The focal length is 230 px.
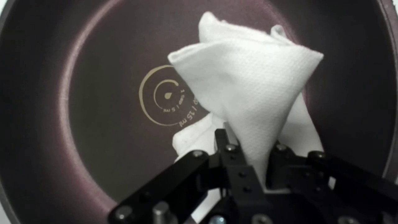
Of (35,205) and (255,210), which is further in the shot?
(35,205)

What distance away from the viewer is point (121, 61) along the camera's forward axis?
227 mm

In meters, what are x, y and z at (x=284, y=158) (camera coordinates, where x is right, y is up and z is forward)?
(0.045, -0.024, 0.121)

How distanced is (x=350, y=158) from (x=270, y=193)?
0.095 m

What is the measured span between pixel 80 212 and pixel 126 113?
0.316 feet

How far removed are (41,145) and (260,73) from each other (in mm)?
203

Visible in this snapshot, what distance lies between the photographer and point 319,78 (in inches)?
7.33

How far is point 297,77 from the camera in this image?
0.119 metres

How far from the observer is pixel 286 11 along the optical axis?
19.4 centimetres

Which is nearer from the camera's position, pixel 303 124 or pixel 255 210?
pixel 255 210

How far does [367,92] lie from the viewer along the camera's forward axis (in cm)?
15.8

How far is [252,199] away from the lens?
0.274 ft

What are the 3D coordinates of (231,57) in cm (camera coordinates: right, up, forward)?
(1.8, 3.1, 12.7)

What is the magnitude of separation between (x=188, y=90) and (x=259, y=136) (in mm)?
97

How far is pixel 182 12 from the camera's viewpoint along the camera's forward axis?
0.707 feet

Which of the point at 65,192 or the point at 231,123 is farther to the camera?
the point at 65,192

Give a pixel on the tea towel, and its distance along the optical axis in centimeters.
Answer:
[245,78], 12.5 centimeters

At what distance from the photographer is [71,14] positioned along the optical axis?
0.222m
